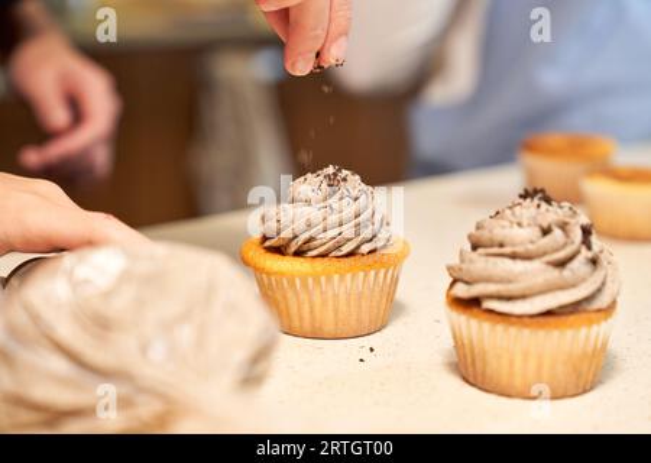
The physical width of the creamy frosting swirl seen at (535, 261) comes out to 6.6 cm.
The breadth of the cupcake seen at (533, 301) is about 6.7 cm.
